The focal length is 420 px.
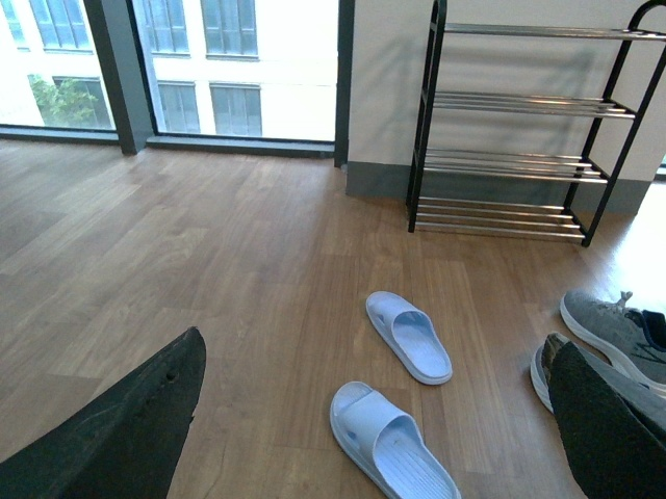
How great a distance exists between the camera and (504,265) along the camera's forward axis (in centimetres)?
99.9

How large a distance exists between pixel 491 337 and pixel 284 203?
2.469 feet

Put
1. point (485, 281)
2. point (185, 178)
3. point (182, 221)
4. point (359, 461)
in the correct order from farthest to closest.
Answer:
point (185, 178) → point (182, 221) → point (485, 281) → point (359, 461)

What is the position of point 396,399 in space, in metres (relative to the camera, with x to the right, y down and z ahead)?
(0.106, 0.238, 0.681)

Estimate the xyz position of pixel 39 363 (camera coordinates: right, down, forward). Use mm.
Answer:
(-525, 194, 736)

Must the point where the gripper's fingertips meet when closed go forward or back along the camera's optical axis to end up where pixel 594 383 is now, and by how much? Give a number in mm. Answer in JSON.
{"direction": "back", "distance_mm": 21}

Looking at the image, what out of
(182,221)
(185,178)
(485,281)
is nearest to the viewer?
(485,281)

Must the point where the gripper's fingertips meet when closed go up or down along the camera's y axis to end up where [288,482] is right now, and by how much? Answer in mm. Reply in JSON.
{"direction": "down", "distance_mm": 291}

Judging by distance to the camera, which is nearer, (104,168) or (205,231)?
(205,231)

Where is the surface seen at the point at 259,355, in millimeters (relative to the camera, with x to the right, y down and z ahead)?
(-132, 182, 756)

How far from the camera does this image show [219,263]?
1.008 metres

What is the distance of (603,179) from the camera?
1138 millimetres

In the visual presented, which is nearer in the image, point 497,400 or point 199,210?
point 497,400

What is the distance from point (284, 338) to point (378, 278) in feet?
0.901

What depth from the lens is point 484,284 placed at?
3.062 ft

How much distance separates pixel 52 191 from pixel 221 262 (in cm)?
80.3

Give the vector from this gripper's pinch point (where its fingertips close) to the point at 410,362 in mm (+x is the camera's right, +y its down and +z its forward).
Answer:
(128, 166, 622)

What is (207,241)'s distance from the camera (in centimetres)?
110.3

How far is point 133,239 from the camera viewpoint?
1111 millimetres

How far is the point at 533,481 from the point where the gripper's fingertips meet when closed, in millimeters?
613

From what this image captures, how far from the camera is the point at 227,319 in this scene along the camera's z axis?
0.836 meters

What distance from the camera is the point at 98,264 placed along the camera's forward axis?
1012 mm

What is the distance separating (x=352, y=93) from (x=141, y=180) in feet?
2.657

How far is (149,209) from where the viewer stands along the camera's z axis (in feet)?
4.173

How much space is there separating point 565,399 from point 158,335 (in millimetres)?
816

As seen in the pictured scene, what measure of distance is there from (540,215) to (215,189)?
1.028 meters
